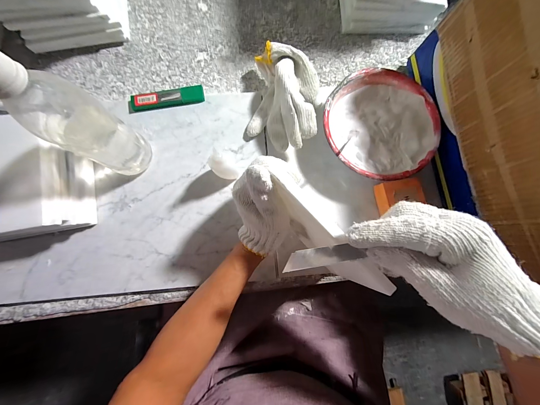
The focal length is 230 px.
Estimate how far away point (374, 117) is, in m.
0.327
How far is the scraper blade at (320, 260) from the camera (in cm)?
19.2
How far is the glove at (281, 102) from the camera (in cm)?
35.1
